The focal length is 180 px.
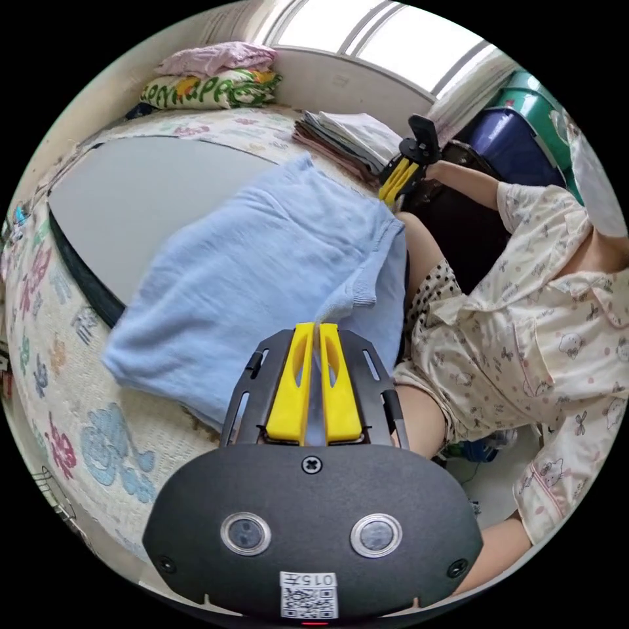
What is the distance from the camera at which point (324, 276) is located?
1.386 feet

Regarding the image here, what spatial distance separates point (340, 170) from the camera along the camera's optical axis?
71.8 cm

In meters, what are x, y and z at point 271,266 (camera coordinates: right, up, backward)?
(-0.095, 0.116, -0.380)

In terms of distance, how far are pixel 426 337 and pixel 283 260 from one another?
0.633 m

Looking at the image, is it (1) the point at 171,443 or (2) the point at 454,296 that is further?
(2) the point at 454,296

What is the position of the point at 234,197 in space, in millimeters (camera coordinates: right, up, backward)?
(-224, 342, -414)

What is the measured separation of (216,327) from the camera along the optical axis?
30.1cm

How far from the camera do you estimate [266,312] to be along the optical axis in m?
0.344

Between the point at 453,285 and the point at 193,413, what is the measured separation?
96.9 centimetres

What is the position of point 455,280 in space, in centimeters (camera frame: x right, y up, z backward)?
(61.6, 18.1, -66.7)

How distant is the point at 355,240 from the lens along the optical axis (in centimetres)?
49.2

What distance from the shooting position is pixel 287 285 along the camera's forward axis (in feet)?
1.246

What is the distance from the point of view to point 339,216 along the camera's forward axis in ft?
1.689

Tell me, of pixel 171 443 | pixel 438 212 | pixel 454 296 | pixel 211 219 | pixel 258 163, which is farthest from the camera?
pixel 438 212

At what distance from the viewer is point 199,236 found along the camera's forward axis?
0.323 meters

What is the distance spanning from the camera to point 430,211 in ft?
3.189

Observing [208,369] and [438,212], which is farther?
[438,212]

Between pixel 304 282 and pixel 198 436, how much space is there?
0.381 m

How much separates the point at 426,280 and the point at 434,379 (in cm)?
43.1

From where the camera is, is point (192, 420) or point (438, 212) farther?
point (438, 212)

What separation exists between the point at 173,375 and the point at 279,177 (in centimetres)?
64.0

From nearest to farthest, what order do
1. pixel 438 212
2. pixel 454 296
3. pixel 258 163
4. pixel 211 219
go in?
pixel 211 219, pixel 258 163, pixel 454 296, pixel 438 212

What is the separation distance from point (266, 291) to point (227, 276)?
0.086 m
